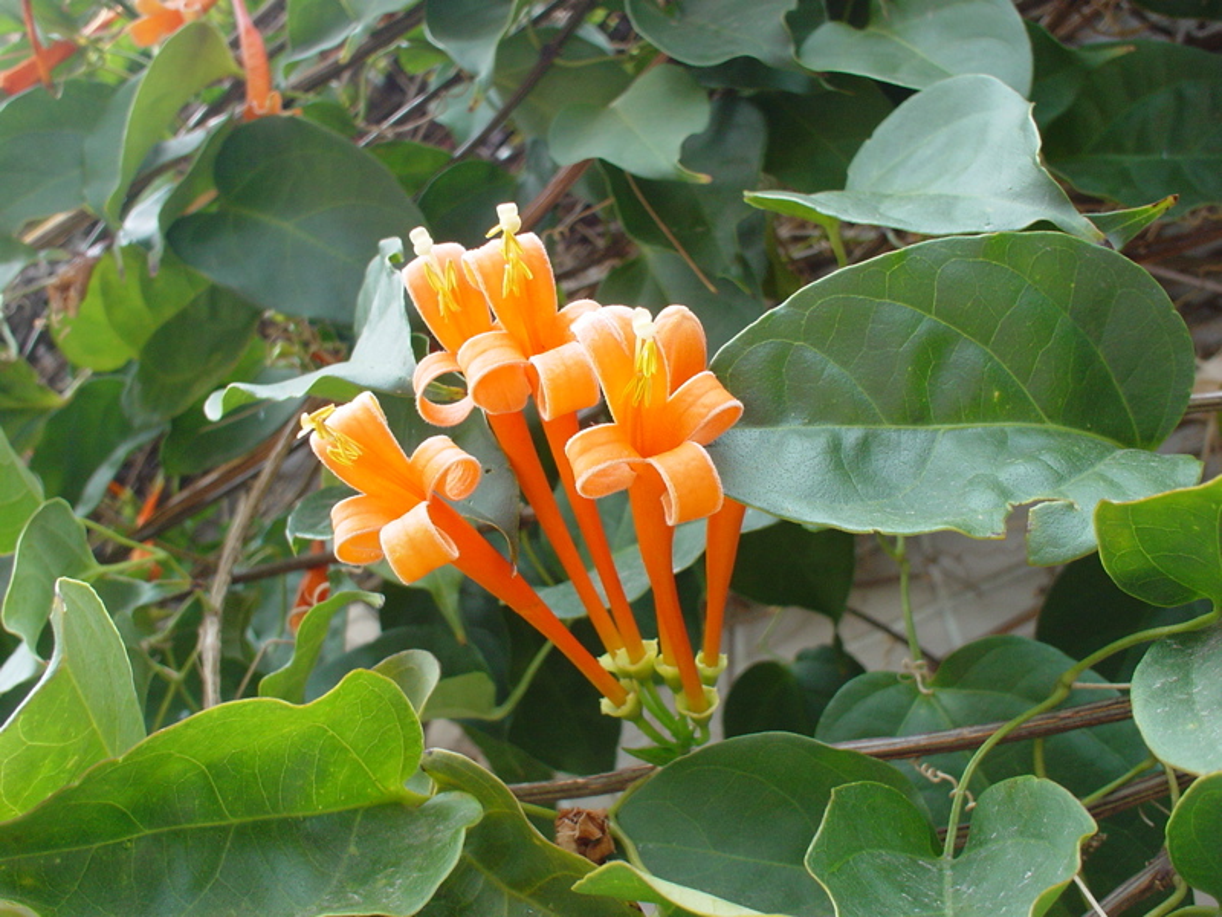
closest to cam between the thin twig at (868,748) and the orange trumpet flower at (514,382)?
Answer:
the orange trumpet flower
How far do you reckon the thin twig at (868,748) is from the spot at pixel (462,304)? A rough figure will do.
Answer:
10 cm
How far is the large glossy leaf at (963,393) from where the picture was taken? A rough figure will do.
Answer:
19 cm
